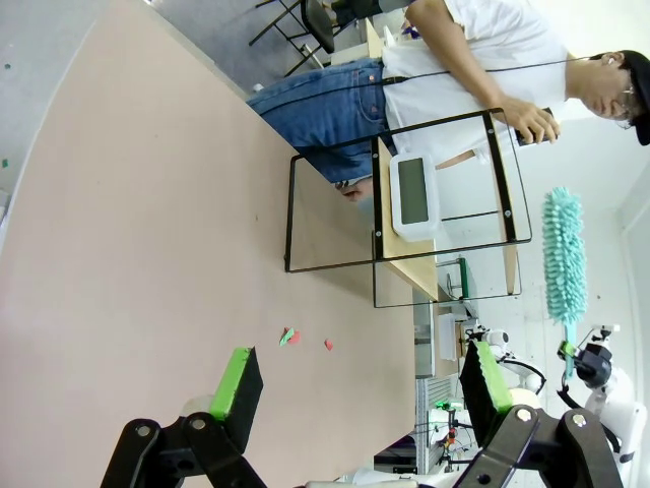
Can you tell how far the spot at pixel [582, 421] is from the camera?

78 millimeters

What is the distance between the spot at pixel [582, 421] and the spot at pixel [134, 397], measured point to point?

347 millimeters

At what distance from the camera does the spot at pixel [136, 81] appear?

340 millimeters

Need the closer of the spot at pixel [43, 466] and the spot at pixel [282, 387] to the camera.

the spot at pixel [43, 466]

Could you estimate how far the spot at pixel [377, 442] is from the camera?

818 millimeters

Tell me: the spot at pixel [207, 151] or the spot at pixel [134, 397], which is nearer the camera?

the spot at pixel [134, 397]

How far apart, point to point, are the spot at pixel [136, 81] and the spot at pixel [282, 387]?

450 millimeters

